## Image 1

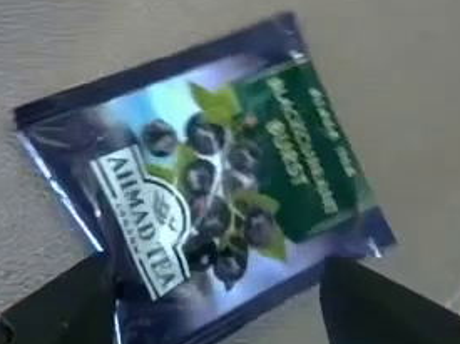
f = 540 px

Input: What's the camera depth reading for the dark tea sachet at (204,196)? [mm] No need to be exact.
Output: 121 mm.
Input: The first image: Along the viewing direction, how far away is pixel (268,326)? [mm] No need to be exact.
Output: 130 mm.
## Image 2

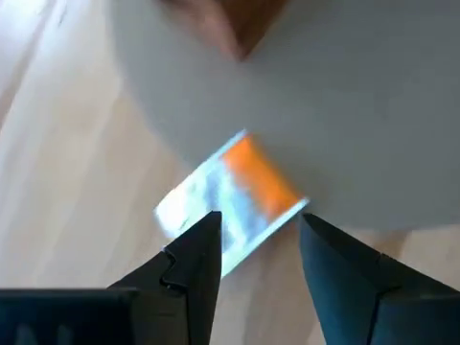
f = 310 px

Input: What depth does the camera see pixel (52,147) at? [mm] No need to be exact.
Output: 246 mm.
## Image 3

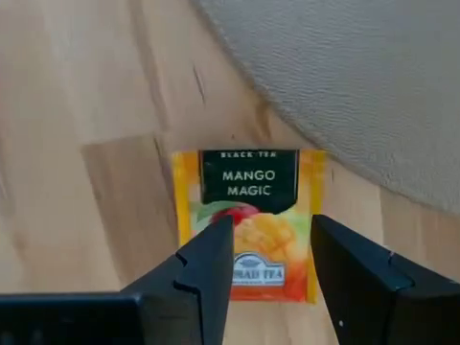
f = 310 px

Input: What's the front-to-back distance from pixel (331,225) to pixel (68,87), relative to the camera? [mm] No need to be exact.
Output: 47 mm.
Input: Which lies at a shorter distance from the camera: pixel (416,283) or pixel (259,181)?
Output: Pixel (416,283).
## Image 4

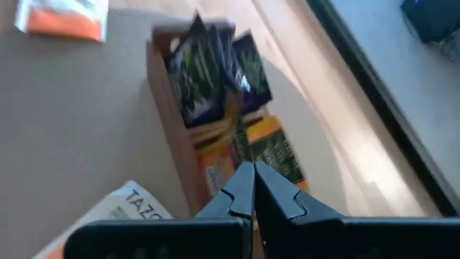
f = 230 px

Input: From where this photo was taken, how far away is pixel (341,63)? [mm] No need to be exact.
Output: 331 mm.
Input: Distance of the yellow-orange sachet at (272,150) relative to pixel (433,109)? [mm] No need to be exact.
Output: 2243 mm.
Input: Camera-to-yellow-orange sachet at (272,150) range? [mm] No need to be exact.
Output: 175 mm.
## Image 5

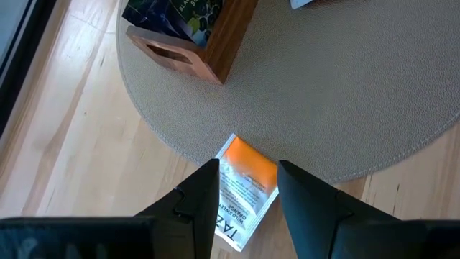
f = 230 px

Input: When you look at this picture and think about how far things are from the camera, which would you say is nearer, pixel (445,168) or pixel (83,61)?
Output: Pixel (445,168).
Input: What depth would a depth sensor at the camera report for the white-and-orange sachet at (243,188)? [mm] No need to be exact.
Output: 205 mm.
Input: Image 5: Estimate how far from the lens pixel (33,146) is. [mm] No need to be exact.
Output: 278 mm.
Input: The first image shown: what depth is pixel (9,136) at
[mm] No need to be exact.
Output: 112 mm.
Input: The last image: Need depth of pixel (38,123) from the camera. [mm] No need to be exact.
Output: 282 mm.
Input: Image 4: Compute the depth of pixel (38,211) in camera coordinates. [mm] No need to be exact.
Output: 163 mm.
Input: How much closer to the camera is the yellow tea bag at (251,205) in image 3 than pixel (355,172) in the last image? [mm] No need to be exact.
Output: 60 mm.
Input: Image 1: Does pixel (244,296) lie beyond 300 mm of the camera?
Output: No.
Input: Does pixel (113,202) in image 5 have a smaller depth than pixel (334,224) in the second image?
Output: No.
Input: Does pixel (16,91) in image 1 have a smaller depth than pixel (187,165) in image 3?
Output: Yes.
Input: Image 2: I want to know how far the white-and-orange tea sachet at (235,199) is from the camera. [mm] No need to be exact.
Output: 203 mm.
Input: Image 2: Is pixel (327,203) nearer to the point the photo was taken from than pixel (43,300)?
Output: No.
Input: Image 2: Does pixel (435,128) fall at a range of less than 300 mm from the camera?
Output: Yes.
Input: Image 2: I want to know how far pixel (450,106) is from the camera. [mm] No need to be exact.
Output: 188 mm.
